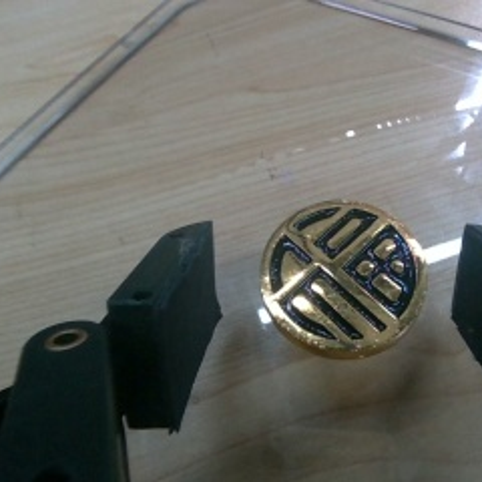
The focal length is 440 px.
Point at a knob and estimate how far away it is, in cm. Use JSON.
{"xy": [340, 278], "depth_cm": 8.6}
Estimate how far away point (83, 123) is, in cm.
15.5
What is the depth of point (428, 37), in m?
0.169
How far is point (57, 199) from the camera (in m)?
0.139
